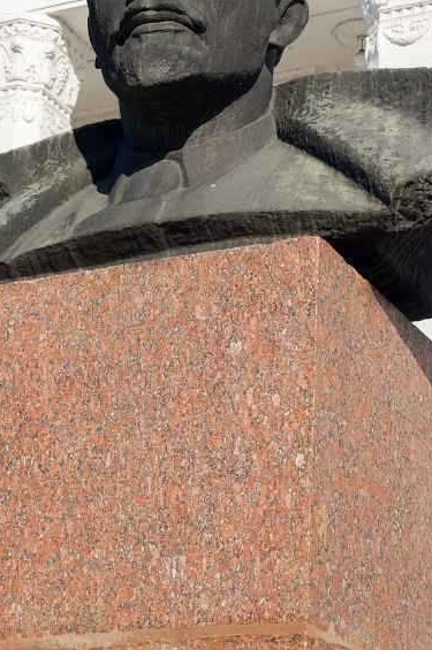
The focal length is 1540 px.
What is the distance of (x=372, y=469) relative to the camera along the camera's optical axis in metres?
2.71

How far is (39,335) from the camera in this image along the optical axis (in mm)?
2785

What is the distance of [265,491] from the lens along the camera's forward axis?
2466 mm

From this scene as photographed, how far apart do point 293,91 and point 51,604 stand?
3.92 ft

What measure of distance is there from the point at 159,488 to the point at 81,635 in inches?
10.5

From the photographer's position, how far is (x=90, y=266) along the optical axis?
9.76 feet

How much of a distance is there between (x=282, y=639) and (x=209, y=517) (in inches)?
9.7

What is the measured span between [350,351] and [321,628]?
52 cm

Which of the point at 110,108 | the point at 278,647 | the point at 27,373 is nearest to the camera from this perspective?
the point at 278,647

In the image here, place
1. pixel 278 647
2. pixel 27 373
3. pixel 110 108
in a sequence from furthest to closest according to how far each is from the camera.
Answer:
1. pixel 110 108
2. pixel 27 373
3. pixel 278 647

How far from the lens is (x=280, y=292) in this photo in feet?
8.54

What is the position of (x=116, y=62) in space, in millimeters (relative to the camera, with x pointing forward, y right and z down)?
(2930, -189, -502)

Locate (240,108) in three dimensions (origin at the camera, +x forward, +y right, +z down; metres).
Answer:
(3.03, 0.05, -0.43)

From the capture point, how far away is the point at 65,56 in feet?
44.1

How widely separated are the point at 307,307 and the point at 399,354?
1.32ft

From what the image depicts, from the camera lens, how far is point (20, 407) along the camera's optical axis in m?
2.73

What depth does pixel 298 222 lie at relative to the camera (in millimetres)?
2740

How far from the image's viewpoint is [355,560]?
2.58 metres

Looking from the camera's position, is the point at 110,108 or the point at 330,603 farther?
the point at 110,108

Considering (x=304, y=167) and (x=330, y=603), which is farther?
(x=304, y=167)

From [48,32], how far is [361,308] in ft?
35.9

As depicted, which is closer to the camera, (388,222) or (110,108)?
(388,222)

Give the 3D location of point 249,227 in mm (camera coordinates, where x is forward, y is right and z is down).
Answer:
(2787, 61, -178)
